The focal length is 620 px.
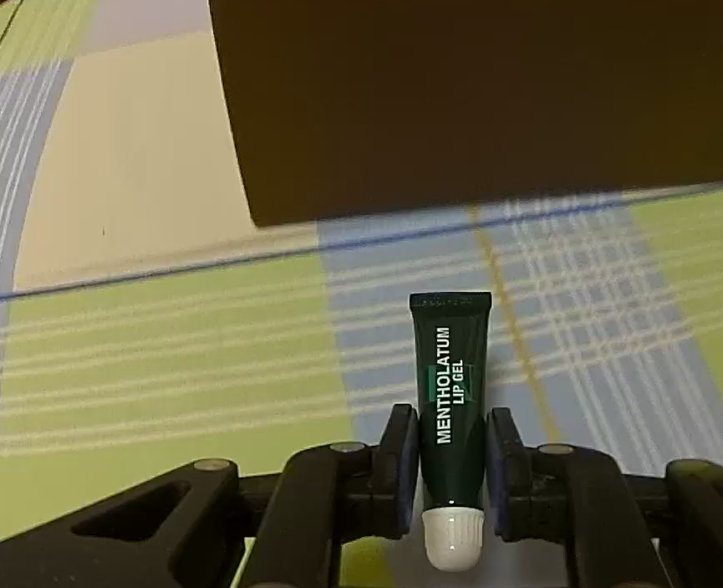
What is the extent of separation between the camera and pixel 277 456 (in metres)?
0.218

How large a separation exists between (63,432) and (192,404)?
55 mm

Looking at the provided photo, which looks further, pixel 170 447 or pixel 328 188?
pixel 328 188

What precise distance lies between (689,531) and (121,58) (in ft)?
1.222

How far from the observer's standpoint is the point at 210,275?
0.849 feet

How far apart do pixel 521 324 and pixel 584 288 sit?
3.5cm

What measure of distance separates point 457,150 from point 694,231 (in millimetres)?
126

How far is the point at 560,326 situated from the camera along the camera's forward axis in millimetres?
243

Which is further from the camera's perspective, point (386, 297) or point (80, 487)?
point (386, 297)

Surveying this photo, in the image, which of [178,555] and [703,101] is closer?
[178,555]

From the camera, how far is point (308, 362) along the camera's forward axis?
0.238m

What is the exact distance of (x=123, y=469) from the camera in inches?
8.44

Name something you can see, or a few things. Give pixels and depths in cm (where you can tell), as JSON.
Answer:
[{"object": "table", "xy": [134, 340], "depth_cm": 24.3}, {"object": "dark green lip gel tube", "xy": [453, 398]}]

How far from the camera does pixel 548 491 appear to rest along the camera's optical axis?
9.5 centimetres

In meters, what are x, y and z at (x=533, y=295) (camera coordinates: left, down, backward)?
(-0.071, 0.001, -0.251)

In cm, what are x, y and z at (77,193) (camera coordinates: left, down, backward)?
(14.3, -4.7, -28.4)

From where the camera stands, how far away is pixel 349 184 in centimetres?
25.4

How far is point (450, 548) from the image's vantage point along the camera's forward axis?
132 mm
